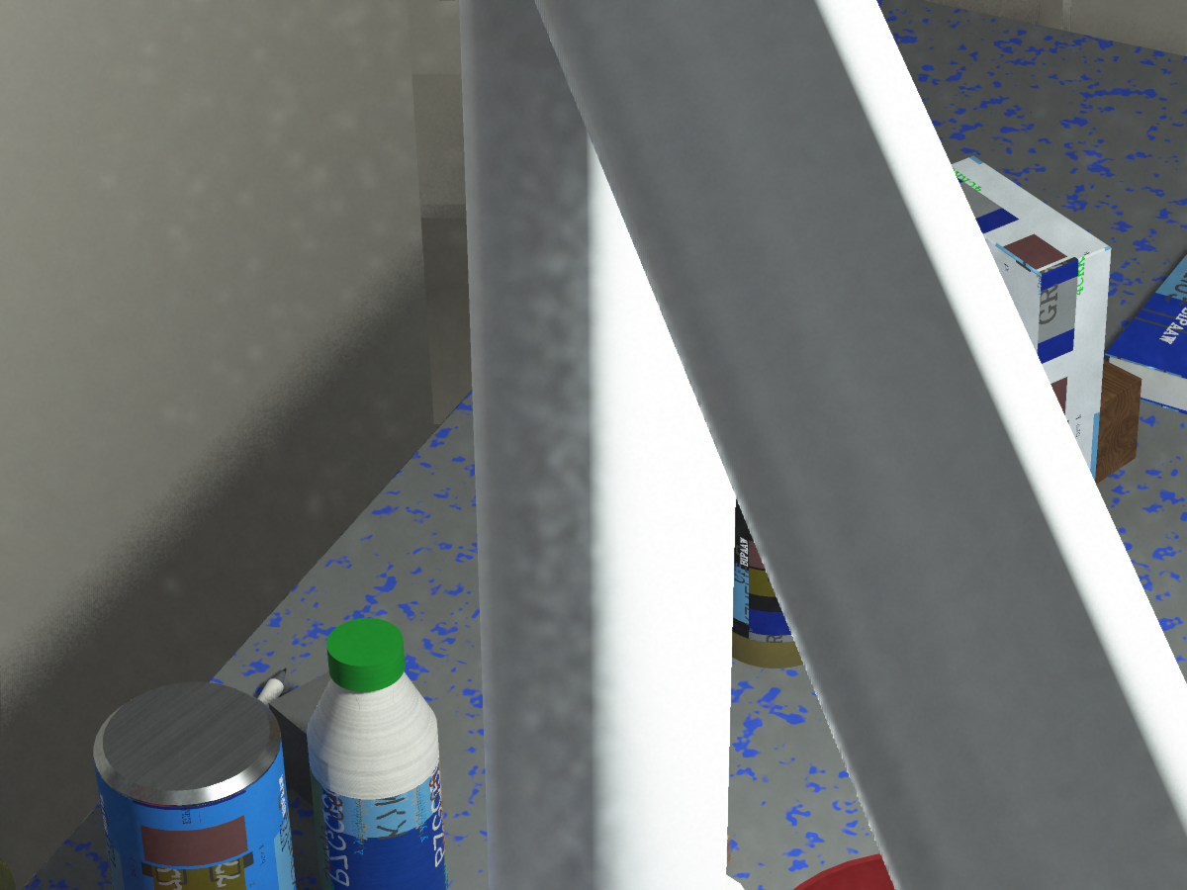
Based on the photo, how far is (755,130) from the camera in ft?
2.707

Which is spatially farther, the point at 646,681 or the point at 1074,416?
the point at 1074,416

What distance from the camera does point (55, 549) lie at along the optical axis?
207.8 centimetres

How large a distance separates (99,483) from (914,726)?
1.379 metres

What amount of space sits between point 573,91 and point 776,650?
0.760m

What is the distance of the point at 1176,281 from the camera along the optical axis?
5.994ft

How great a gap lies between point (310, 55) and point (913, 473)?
146.3 centimetres

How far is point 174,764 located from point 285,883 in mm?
78

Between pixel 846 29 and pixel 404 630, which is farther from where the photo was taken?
pixel 404 630

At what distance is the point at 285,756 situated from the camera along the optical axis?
61.19 inches

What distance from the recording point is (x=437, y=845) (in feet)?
4.788

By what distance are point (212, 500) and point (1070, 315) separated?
0.799 metres

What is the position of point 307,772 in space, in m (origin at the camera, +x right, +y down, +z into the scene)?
(-0.122, 0.140, 1.543)

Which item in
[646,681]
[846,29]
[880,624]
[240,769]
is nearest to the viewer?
[880,624]

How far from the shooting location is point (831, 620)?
0.793 metres

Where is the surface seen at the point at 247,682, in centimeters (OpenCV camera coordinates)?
(-15.5, 10.7, 162.2)

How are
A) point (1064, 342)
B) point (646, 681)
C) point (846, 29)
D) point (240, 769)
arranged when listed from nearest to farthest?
point (846, 29)
point (646, 681)
point (240, 769)
point (1064, 342)

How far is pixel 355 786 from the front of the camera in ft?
4.664

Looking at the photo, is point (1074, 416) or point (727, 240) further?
point (1074, 416)

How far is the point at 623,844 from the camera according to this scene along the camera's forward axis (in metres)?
1.100

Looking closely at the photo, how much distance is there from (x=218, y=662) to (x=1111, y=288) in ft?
2.303

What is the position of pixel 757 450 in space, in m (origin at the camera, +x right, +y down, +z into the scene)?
(0.037, 0.001, 0.812)

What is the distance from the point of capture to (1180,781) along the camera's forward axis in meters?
0.763
